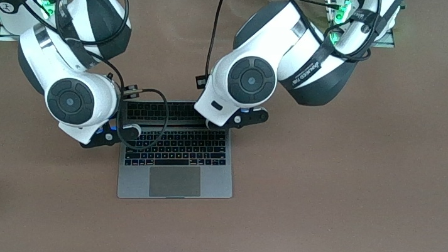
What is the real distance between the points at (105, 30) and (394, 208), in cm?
86.9
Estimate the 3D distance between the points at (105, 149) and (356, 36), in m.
0.725
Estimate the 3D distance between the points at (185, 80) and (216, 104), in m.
0.505
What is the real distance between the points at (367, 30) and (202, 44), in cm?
68.4
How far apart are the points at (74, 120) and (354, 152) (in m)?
0.815
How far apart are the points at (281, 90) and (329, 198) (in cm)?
34.5
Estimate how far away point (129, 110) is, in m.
1.150
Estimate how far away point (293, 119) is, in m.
1.169
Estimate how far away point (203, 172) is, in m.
1.106
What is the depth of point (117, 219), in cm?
107.1
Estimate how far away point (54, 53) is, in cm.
60.7
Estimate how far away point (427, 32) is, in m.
1.264
